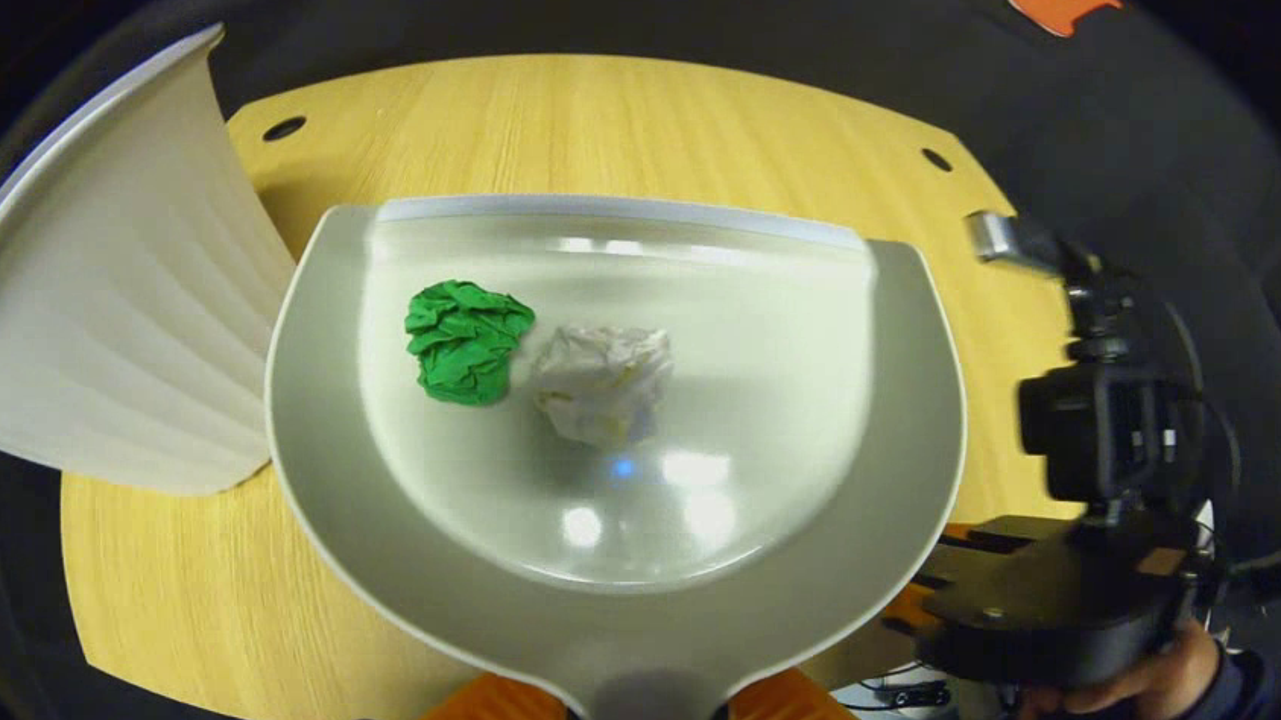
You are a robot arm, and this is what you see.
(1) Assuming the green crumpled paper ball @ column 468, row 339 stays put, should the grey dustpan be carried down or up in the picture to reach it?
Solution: up
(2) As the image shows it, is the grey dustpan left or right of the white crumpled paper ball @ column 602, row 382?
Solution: left
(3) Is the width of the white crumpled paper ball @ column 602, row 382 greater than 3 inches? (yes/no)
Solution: No
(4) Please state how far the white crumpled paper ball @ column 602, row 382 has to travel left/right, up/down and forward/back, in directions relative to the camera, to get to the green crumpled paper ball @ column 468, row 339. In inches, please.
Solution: left by 1.6 / up by 0.6 / back by 0.3
